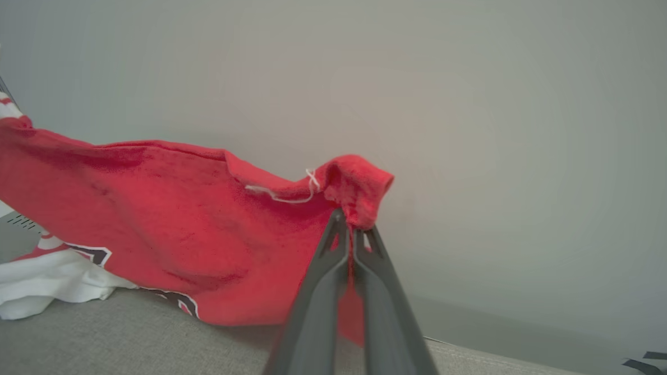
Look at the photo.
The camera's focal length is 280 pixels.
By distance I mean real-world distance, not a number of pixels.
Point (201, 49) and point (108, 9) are 120 millimeters apart.
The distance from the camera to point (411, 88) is 254 millimeters.
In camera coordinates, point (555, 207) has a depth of 275 millimeters.
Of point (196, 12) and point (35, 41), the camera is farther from point (35, 41).
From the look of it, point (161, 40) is 300 millimeters from the camera.
